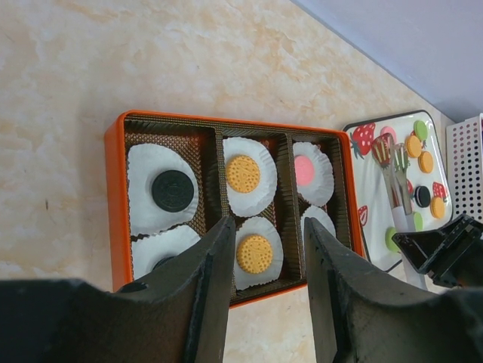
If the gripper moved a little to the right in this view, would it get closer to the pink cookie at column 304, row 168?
Yes.
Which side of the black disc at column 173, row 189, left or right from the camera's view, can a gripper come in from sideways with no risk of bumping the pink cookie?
Left.
